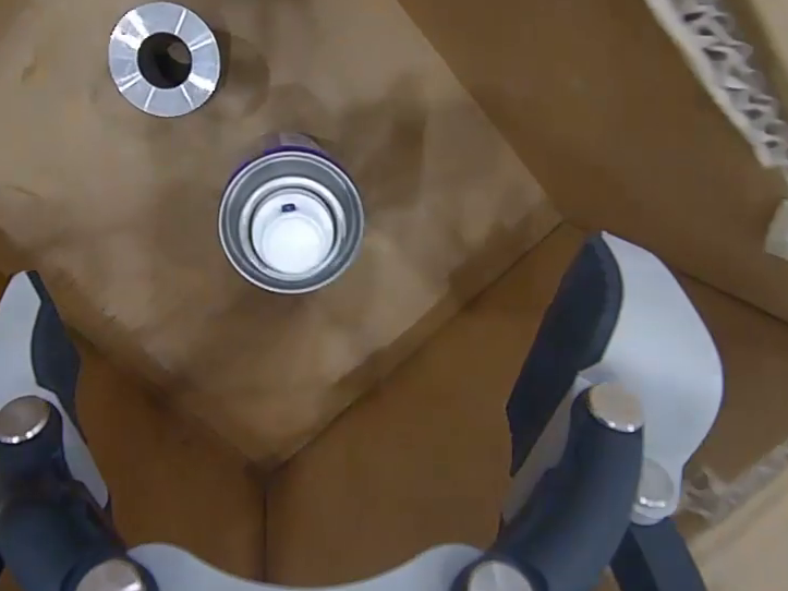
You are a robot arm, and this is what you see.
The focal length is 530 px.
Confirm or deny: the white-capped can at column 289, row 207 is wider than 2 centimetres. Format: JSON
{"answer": true}
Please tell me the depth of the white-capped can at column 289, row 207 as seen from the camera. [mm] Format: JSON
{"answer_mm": 141}
